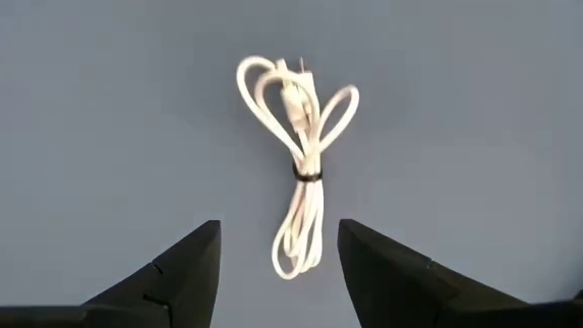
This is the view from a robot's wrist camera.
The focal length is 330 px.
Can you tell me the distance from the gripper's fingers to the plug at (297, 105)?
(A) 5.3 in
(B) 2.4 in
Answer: (B)
